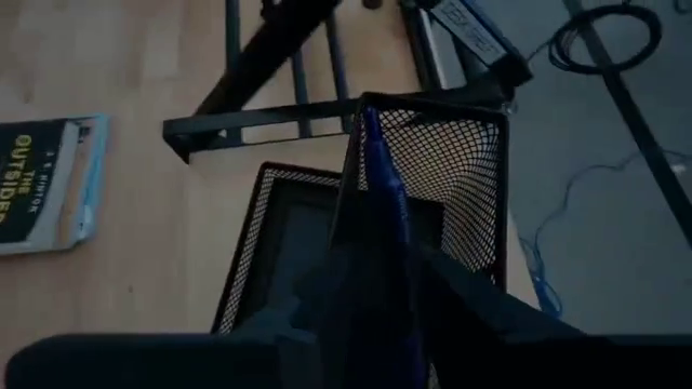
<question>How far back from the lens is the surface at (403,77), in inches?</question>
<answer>It's 17.1 in away.</answer>
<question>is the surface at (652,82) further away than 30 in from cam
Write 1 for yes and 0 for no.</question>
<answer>1</answer>
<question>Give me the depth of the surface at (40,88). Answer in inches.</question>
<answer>It's about 17.0 in away.</answer>
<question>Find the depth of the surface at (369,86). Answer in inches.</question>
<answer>Roughly 16.9 in from the viewpoint.</answer>
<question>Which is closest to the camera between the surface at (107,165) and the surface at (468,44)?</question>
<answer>The surface at (468,44) is nearer.</answer>
